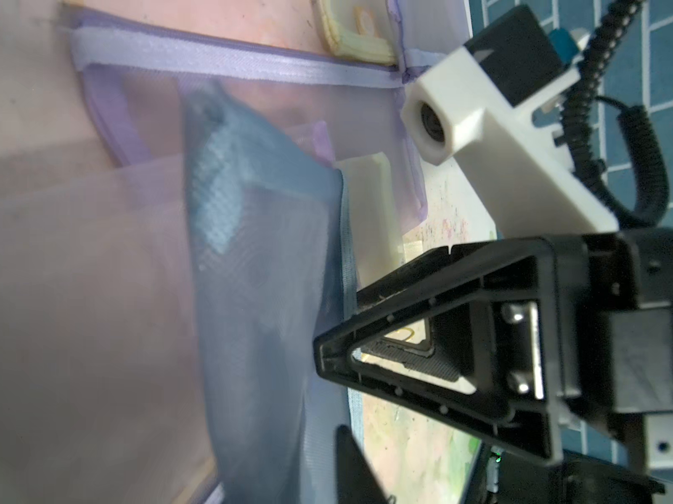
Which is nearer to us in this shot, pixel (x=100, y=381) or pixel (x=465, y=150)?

Pixel (x=100, y=381).

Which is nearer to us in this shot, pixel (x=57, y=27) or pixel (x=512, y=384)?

Pixel (x=57, y=27).

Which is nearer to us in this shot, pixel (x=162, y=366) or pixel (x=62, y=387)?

Pixel (x=62, y=387).

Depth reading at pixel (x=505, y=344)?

~10.7 centimeters.

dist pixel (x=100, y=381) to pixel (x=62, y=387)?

~0.9 centimeters.

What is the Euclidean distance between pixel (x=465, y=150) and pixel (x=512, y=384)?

~8.8 centimeters.

